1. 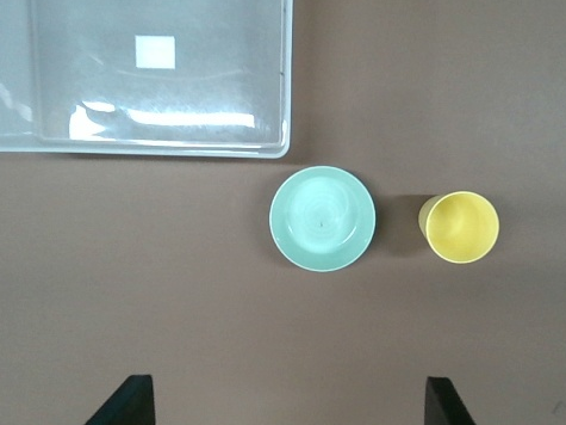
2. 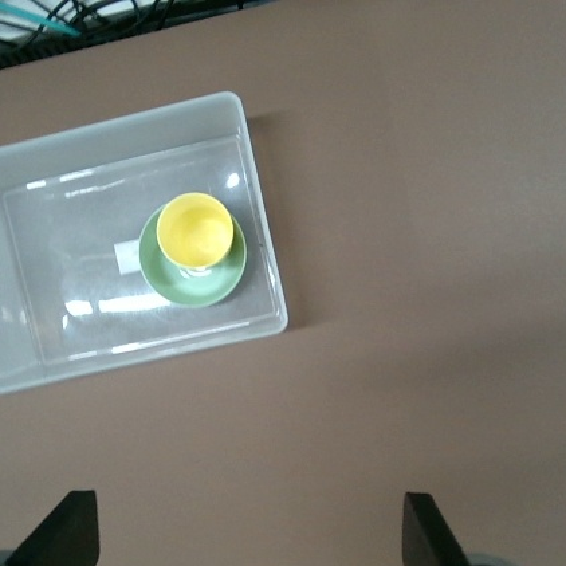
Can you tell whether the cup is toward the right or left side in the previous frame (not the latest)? Right.
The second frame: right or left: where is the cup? Left.
